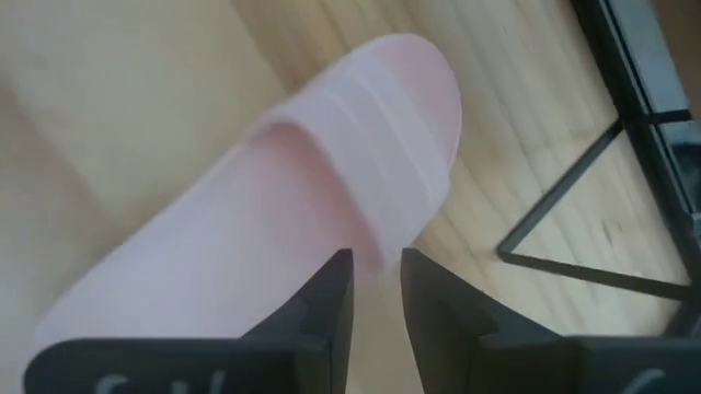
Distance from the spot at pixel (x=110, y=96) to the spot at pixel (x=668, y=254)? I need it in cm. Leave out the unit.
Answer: 49
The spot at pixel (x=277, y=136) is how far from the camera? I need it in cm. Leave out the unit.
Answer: 19
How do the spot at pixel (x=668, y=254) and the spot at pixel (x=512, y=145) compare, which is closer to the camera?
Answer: spot at pixel (x=512, y=145)
